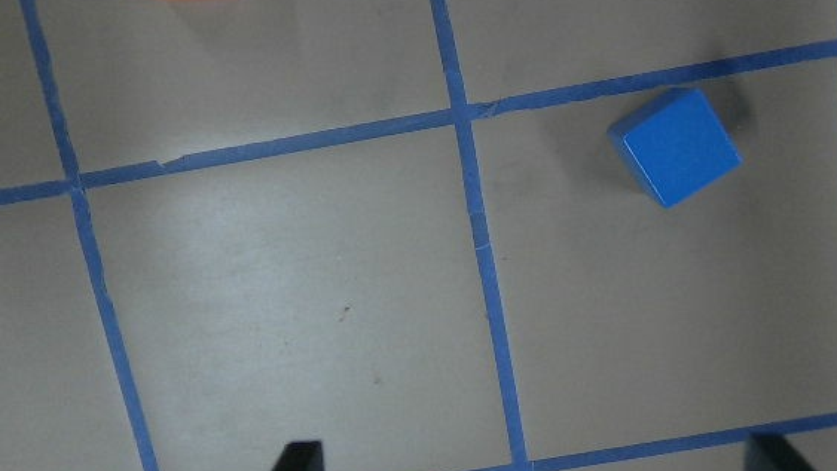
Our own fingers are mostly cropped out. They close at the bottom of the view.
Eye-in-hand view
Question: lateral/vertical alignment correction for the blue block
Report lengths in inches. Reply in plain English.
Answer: Before approaching the blue block, the arm must first move 3.6 inches right and 2.6 inches up.

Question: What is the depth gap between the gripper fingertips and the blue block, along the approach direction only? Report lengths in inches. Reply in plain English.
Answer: In the pointing direction, the distance still to close between the jaws and the blue block is 8.8 inches.

